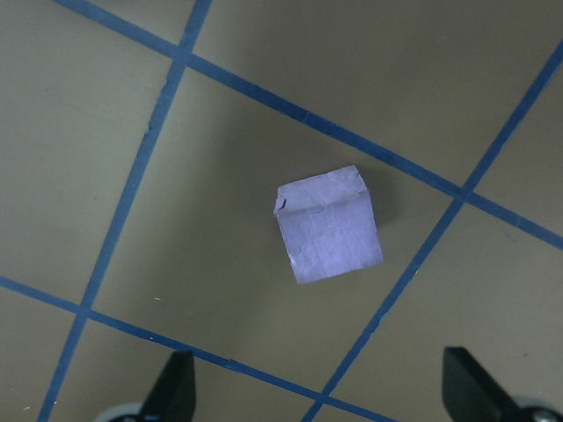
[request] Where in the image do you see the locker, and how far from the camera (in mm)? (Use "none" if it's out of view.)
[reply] none
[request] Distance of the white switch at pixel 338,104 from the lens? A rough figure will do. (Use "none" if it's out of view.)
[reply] none
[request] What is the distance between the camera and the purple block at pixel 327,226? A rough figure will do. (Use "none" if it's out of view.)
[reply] 269 mm.
